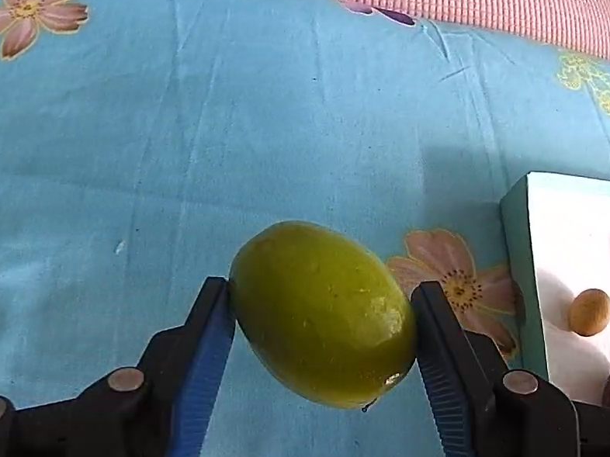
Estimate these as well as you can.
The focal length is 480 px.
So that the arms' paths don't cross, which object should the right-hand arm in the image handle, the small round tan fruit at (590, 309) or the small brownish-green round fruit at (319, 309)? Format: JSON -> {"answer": "the small round tan fruit"}
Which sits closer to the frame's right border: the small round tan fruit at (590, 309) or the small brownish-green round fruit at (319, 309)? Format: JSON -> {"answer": "the small round tan fruit"}
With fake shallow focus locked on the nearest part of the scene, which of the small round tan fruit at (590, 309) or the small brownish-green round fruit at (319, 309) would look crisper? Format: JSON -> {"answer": "the small brownish-green round fruit"}
